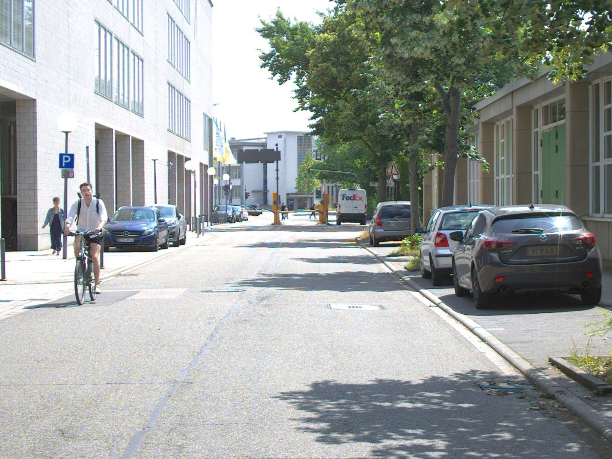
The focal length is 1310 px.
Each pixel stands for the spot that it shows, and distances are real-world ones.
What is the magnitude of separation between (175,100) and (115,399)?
2689 inches

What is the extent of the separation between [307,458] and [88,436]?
63.8 inches

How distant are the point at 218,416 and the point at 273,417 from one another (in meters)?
0.41

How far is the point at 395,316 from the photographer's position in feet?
58.4

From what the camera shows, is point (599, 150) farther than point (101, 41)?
No

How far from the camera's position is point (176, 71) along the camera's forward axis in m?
78.0

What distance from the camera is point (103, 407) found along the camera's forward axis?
9.90m

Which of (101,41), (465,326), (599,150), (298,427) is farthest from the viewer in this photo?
(101,41)

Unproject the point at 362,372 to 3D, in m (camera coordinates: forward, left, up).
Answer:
(12.01, -0.52, -1.30)

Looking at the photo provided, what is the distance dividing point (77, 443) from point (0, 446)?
490 mm

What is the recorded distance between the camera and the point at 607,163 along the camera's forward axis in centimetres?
2979

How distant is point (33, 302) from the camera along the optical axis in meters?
20.8

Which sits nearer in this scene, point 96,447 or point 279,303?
point 96,447

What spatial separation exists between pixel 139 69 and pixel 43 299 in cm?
4199

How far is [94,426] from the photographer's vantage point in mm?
9033

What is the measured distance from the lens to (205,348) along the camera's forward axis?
13857 millimetres

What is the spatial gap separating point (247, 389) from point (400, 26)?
18.2m

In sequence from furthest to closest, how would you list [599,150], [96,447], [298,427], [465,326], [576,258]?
[599,150] → [576,258] → [465,326] → [298,427] → [96,447]

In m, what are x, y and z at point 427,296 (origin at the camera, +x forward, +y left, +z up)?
(22.12, -2.05, -1.13)

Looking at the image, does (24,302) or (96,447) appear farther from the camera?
(24,302)

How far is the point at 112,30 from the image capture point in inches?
2128

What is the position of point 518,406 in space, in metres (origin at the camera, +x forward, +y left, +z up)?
(10.17, -1.65, -1.37)

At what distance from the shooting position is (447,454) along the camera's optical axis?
8165 millimetres
